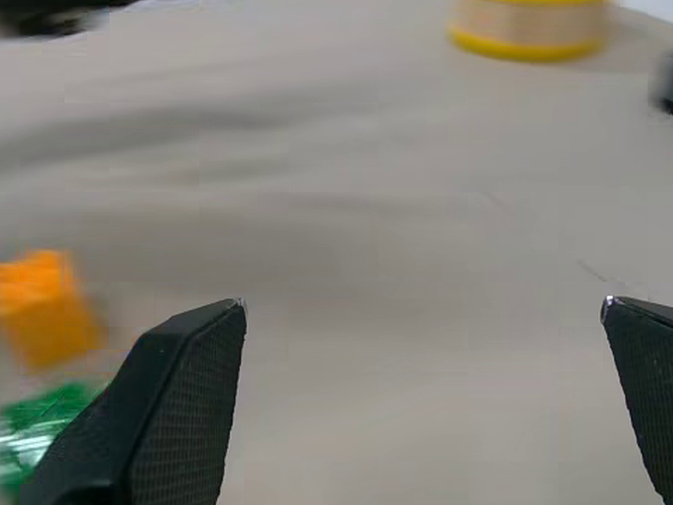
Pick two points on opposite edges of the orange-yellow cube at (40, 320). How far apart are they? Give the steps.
Physical span ≈ 4.7 cm
Endpoints: (14, 262), (60, 363)
Apparent span = √((60 − 14)² + (363 − 262)²) = 111 px
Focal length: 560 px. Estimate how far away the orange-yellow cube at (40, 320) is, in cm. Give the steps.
Distance from the camera = focal length × physical span ÷ apparent span = 560 × 4.7 ÷ 111 = 23.7 cm
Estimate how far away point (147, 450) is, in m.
0.061
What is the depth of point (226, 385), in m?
0.089
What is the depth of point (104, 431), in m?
0.061
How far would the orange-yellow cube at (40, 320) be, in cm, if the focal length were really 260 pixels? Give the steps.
Distance from the camera = focal length × physical span ÷ apparent span = 260 × 4.7 ÷ 111 = 11.0 cm
